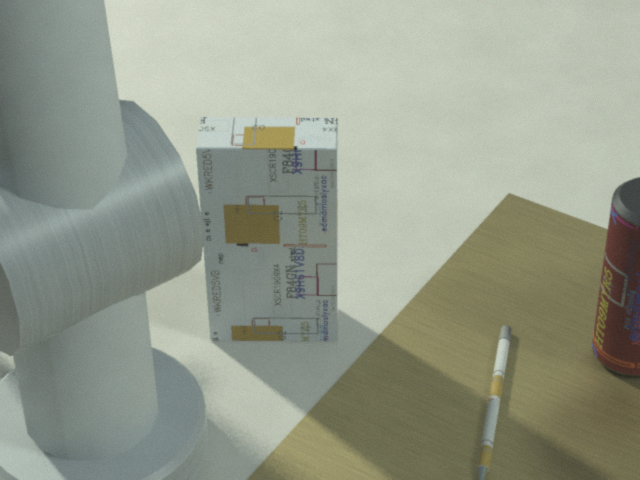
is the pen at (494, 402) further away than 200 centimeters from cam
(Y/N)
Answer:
N
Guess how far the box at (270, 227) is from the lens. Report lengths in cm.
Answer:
around 100 centimeters
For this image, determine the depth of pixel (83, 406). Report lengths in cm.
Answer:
around 91 centimeters
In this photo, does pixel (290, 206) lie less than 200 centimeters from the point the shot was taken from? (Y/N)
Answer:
Y
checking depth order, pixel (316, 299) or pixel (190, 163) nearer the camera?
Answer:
pixel (316, 299)
